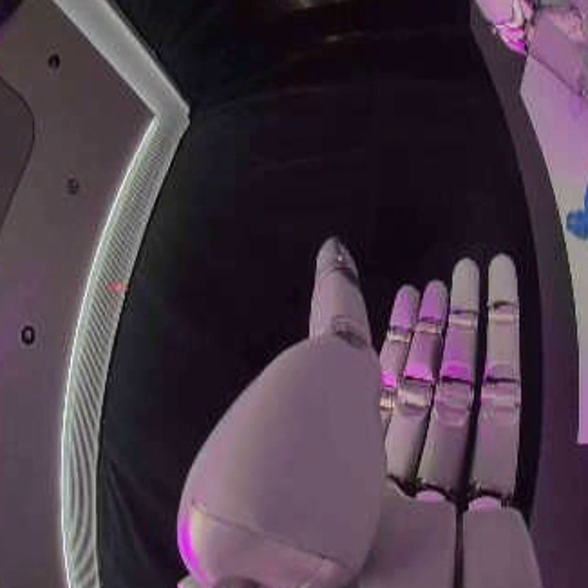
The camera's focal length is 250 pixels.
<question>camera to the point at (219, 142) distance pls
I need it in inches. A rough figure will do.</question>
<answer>The depth is 48 inches.</answer>
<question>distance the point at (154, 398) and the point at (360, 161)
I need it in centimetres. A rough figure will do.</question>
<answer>Close to 99 centimetres.</answer>
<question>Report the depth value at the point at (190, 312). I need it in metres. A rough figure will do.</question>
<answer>Somewhere near 0.86 metres.</answer>
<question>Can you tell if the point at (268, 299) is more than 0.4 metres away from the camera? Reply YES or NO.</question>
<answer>YES</answer>
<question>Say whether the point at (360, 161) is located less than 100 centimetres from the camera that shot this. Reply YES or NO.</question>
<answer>YES</answer>
